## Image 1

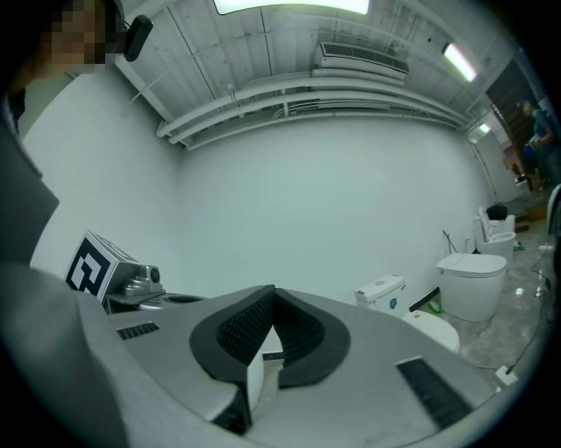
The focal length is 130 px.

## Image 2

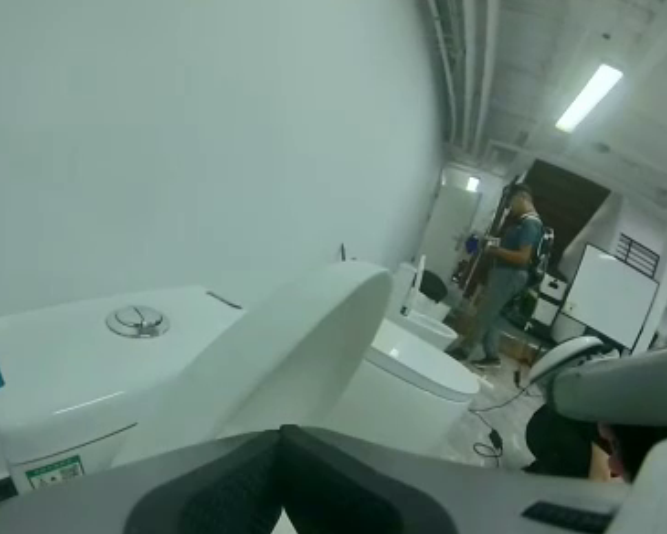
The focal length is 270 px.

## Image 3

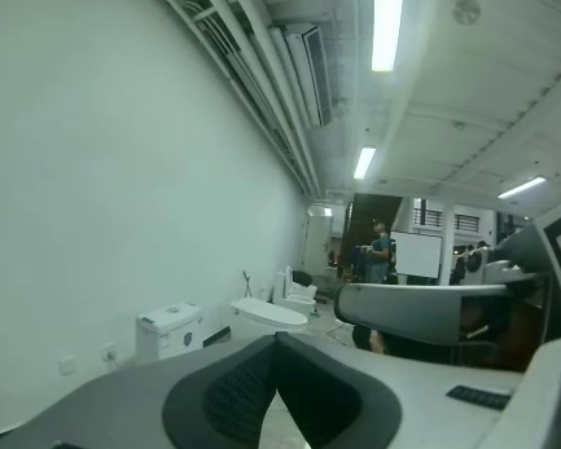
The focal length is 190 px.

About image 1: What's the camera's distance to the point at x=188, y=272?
Approximately 114.9 centimetres
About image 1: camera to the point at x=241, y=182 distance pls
Approximately 126.6 centimetres
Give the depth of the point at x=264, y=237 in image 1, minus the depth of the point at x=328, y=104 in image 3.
-82.1 centimetres
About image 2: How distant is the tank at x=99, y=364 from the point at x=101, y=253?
Approximately 40.6 centimetres
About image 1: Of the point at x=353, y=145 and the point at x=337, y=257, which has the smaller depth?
The point at x=337, y=257
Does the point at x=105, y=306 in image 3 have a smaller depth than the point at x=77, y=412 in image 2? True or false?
False
